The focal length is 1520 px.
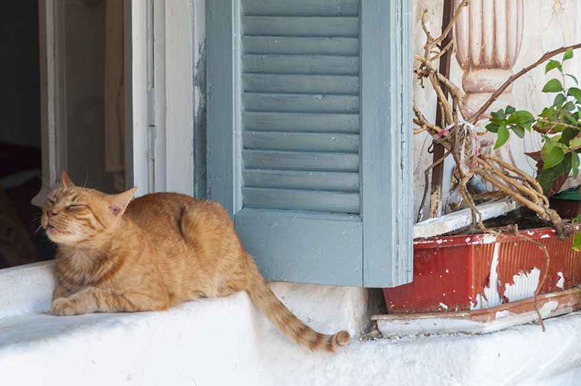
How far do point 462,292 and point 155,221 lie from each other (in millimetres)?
1257

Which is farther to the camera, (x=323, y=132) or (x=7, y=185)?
(x=7, y=185)

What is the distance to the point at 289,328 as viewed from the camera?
567 cm

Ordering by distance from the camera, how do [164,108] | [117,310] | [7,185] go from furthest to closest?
[7,185] → [164,108] → [117,310]

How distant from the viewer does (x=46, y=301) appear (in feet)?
16.1

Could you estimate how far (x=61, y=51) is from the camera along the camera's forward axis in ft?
24.6

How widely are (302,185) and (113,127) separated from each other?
262 centimetres

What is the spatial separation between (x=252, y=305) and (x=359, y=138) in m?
0.79

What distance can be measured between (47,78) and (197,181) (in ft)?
5.90

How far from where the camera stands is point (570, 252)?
6.56 meters

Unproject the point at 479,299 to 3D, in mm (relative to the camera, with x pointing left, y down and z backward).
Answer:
(-728, 411, -5860)

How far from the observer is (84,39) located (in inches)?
314

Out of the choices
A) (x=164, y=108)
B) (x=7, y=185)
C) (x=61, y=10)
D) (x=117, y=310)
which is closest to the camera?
(x=117, y=310)

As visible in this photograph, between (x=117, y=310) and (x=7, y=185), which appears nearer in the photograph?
(x=117, y=310)

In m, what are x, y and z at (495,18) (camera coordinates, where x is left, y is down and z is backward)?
(-1.06, -0.90, -7.85)

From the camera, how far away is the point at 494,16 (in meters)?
7.82

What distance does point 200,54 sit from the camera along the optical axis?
19.0 ft

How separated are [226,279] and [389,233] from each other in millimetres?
621

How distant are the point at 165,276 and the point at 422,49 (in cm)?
222

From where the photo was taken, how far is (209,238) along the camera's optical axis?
5.47 m

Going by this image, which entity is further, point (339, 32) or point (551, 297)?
point (551, 297)

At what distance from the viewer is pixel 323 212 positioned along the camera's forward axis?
552cm

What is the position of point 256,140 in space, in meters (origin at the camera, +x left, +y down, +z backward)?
(0.13, -0.20, -5.65)
